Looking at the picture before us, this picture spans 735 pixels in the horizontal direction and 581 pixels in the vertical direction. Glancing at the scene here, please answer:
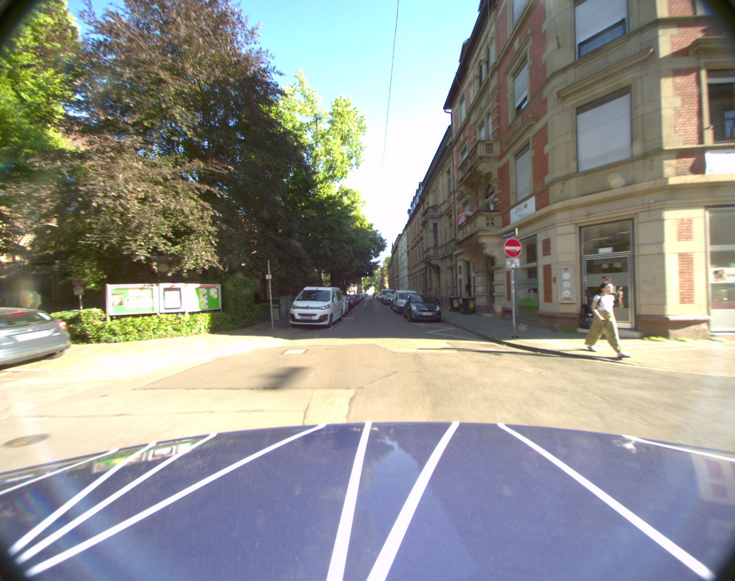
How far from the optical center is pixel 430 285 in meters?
28.1

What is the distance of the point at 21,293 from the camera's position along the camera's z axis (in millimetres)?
22887

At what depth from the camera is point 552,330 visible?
8.84 m

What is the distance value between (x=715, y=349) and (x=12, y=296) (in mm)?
43145

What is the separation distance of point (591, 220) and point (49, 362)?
15650 mm

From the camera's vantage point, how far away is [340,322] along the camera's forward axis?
1530cm

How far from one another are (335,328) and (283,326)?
293 centimetres

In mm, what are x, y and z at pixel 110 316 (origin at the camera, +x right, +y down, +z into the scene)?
(-8859, 799, 8833)

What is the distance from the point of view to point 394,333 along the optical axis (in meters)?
10.2

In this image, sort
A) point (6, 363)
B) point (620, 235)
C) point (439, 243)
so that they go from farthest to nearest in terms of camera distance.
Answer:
point (439, 243), point (620, 235), point (6, 363)

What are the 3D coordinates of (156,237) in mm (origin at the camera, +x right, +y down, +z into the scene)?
(-7082, -1874, 8610)

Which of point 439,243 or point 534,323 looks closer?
point 534,323

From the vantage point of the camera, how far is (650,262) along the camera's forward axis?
7.07m

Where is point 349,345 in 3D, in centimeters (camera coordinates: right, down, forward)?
(-64, 167, 839)

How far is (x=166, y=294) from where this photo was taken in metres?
9.47

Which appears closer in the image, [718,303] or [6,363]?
[6,363]

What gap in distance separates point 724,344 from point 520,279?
5.58 m

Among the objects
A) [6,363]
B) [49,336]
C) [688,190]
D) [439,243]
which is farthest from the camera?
[439,243]

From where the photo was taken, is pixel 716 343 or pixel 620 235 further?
pixel 620 235

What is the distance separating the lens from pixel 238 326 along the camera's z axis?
37.0 ft

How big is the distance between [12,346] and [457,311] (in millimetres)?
18271

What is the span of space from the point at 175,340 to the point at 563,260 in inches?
542

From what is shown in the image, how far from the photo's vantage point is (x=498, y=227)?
12.1 meters
